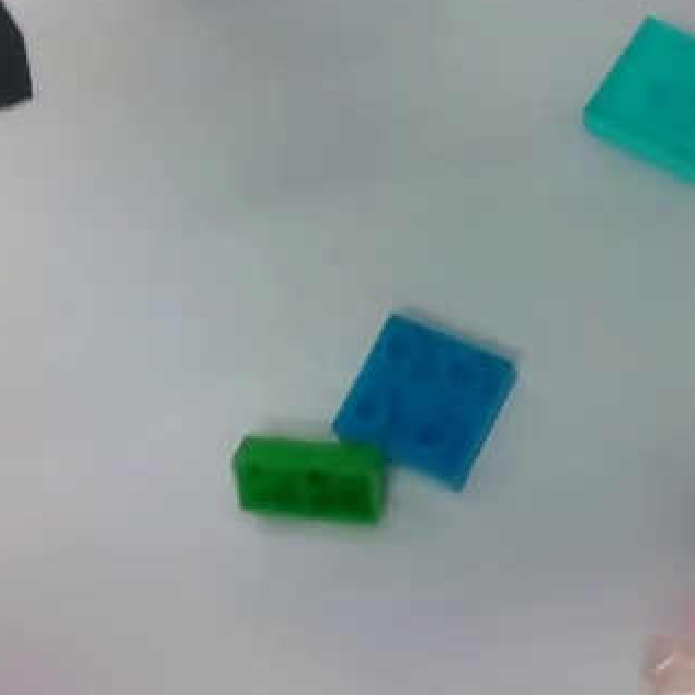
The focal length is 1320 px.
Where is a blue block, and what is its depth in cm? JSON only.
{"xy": [426, 397], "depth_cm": 29.0}
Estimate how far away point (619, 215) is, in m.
0.31
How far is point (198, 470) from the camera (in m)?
0.30
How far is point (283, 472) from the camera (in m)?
0.29
